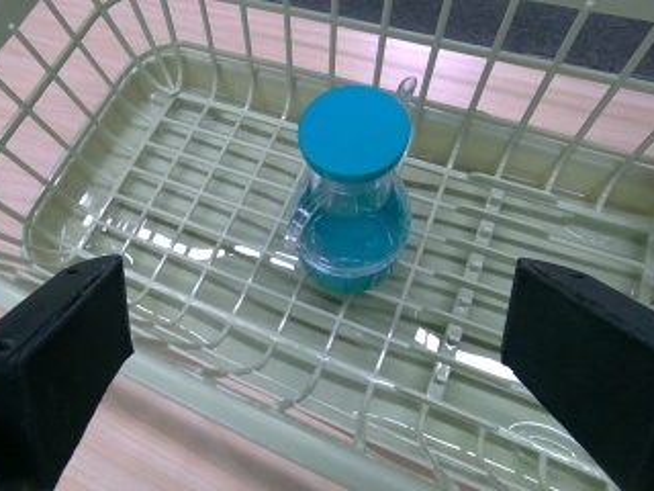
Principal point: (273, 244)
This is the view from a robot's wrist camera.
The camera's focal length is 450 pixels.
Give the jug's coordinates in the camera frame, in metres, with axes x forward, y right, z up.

[0.207, 0.035, 0.007]

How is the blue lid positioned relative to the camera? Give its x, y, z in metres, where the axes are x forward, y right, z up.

[0.171, 0.031, 0.046]

